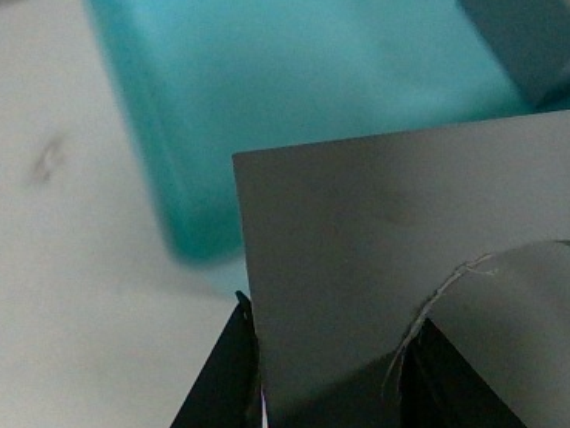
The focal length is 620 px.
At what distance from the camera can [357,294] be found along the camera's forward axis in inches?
3.42

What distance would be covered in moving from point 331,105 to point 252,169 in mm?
290

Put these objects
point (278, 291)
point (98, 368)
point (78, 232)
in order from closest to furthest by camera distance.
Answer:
point (278, 291)
point (98, 368)
point (78, 232)

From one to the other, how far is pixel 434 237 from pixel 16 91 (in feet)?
1.173

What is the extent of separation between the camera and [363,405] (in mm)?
87

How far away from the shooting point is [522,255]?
0.334ft

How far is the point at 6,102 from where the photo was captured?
0.376 metres

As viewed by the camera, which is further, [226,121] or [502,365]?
[226,121]

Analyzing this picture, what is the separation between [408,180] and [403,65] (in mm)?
309

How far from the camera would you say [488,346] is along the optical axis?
4.05 inches

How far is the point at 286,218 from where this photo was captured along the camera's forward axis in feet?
0.283

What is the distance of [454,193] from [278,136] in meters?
0.278

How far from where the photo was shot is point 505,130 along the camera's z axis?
89 millimetres

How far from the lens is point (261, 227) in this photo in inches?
3.40

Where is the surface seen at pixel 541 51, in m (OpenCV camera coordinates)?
(0.138, -0.087, 0.331)

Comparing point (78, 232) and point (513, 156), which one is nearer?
point (513, 156)

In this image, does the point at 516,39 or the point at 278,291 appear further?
the point at 516,39

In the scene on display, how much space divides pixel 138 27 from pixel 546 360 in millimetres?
344

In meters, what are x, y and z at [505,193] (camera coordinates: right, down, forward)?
(0.031, -0.003, 0.089)

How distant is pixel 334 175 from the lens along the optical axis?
0.283 ft

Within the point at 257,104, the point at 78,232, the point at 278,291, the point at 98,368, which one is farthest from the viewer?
the point at 257,104

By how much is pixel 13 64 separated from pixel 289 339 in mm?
366

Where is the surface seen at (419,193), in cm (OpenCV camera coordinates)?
(1.9, -0.3, 8.7)
